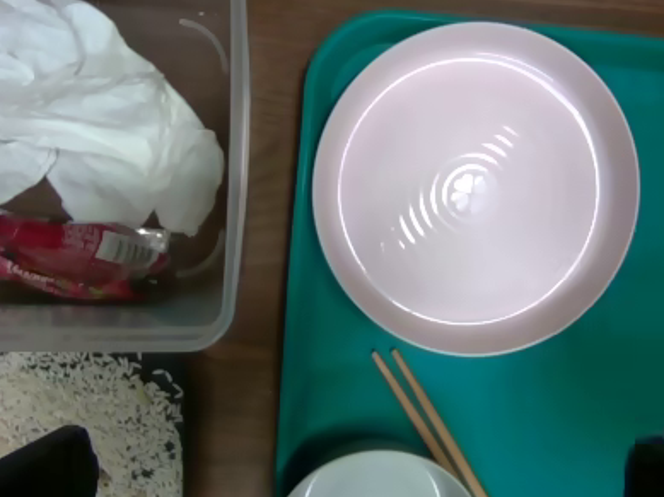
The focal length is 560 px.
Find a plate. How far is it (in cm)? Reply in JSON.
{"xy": [477, 168], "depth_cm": 32.6}
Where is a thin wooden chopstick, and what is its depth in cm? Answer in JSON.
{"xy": [383, 368], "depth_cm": 33.5}
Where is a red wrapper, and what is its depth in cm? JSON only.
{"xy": [79, 260], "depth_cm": 30.2}
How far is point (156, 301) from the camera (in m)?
0.308
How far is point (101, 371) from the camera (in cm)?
32.6
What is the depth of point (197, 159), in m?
0.305
